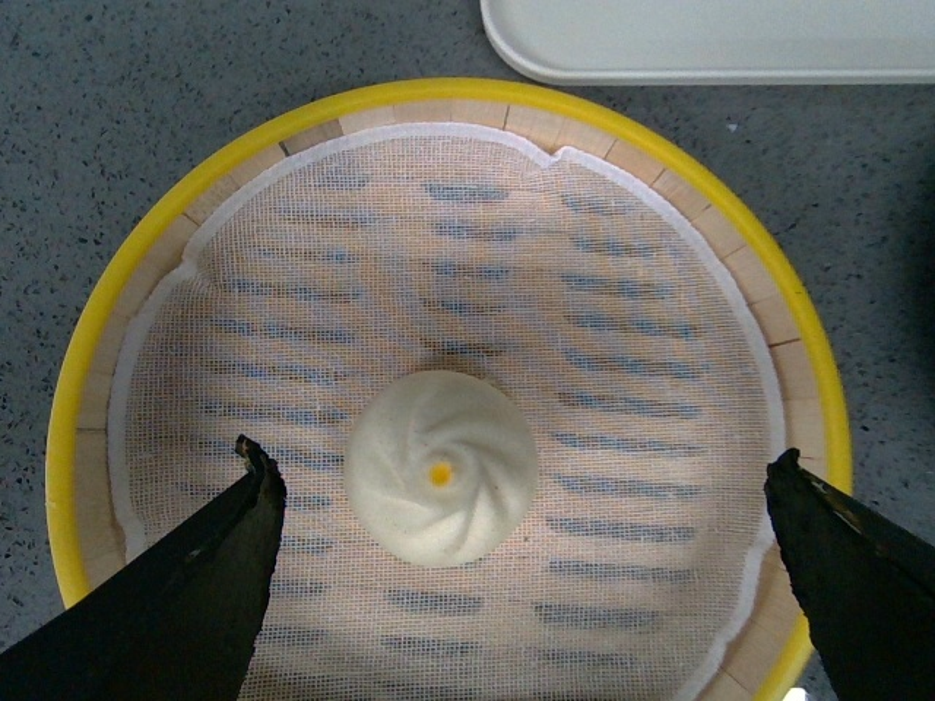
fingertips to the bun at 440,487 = 5.4 centimeters
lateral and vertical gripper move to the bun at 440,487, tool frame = 1.7 centimeters to the left and 3.7 centimeters down
